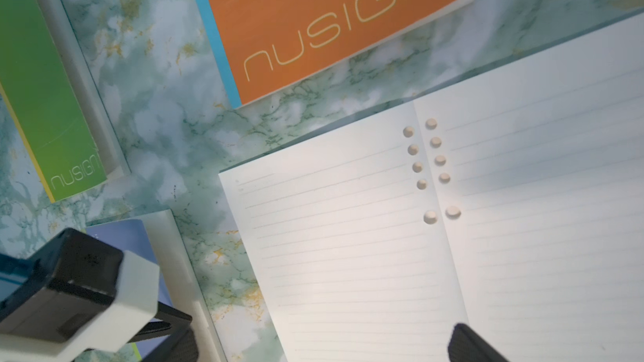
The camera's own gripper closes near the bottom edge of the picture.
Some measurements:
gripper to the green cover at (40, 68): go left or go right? left
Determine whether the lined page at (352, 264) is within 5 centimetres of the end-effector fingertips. No
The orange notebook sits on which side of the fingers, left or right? left
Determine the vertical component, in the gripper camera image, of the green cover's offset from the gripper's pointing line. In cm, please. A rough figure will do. 7 up
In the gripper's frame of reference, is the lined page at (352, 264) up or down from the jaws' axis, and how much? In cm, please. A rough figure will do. 3 down
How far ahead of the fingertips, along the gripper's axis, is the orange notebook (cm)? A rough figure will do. 11
